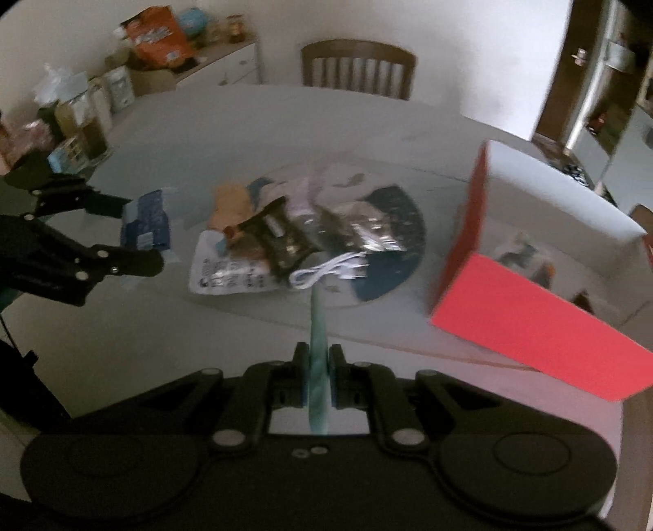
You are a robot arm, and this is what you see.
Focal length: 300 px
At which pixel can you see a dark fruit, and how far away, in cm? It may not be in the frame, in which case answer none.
none
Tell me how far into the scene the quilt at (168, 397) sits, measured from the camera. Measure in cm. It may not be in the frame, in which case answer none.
none
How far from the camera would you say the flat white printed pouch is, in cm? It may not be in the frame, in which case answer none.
28.2
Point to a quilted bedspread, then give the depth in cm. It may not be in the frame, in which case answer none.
none
